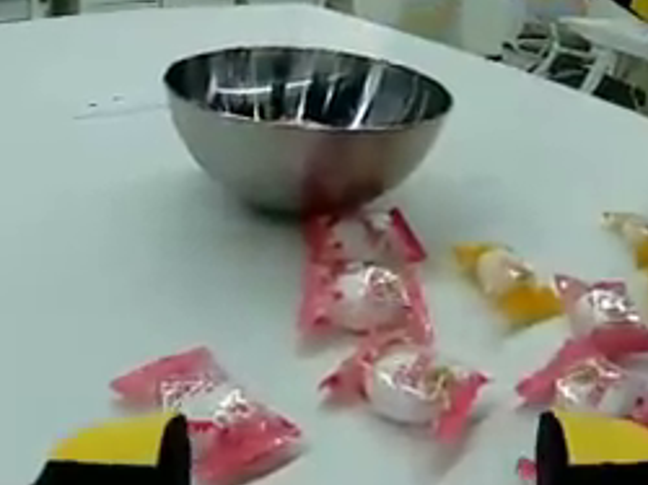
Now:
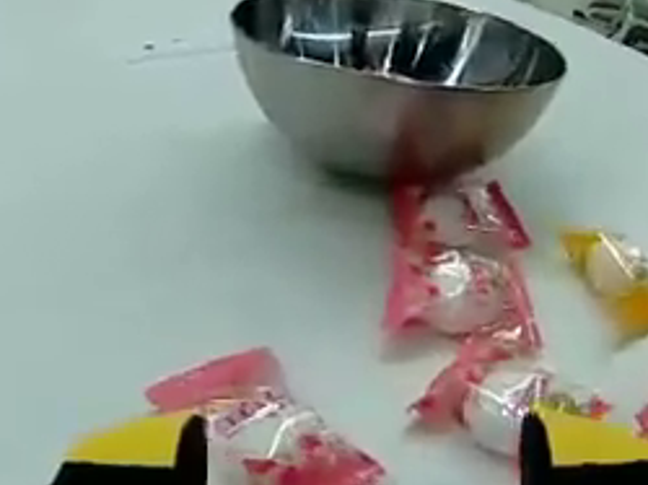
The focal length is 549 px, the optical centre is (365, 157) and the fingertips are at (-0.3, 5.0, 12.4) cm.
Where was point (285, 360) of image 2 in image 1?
[219, 354]
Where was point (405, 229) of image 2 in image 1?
[317, 250]
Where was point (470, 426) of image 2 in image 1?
[371, 399]
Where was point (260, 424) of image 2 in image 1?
[200, 396]
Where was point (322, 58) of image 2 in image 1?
[244, 111]
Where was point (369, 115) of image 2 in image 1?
[283, 159]
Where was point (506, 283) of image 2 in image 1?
[402, 288]
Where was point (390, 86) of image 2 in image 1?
[299, 133]
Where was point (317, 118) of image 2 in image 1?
[241, 164]
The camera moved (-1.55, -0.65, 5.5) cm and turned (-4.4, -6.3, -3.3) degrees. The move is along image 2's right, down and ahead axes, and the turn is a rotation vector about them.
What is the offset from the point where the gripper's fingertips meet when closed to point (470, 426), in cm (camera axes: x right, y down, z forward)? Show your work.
In image 1: (371, 399)
Lens distortion: too large to triangulate
Estimated depth: about 17.3 cm
Right of the camera: about 3.7 cm
Down from the camera: about 9.4 cm
From the fingertips = (right, down, depth) - fingertips = (3.7, 9.4, 17.3) - (-0.3, 5.0, 12.4) = (4.0, 4.4, 4.9) cm
Between the fingers? no
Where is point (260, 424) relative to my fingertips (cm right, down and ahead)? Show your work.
In image 1: (200, 396)
Lens distortion: large, but it mostly cancels out here
With the camera's turn undone = (200, 396) rotated by (4.4, 6.3, 3.3) degrees = (256, 334)
Disparity in y = 334 - 424 = -90 px
Pixels from centre = 334 - 157 = 177 px
Depth = (focal length * move down - pixels from centre * move ahead) / disparity = (549 * (-0.65) - 177 * 5.5) / (-90) = (-356.85 - 973.5) / (-90) = -1330.35 / (-90) = 14.8 cm
Right of the camera: about -3.1 cm
Down from the camera: about 8.0 cm
From the fingertips = (right, down, depth) - fingertips = (-3.1, 8.0, 14.8) - (-0.3, 5.0, 12.4) = (-2.8, 3.0, 2.4) cm
Between the fingers? no
